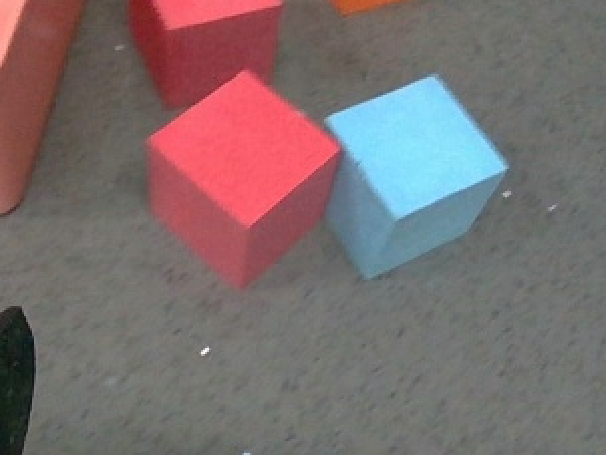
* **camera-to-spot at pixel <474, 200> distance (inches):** 14.5
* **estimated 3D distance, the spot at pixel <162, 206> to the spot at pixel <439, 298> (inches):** 5.4
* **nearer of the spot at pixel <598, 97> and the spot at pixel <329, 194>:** spot at pixel <329, 194>
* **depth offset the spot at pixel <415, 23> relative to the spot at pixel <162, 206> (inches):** 4.7
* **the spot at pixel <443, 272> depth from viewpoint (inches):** 15.4
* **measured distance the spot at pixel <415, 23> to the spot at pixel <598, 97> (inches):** 4.6
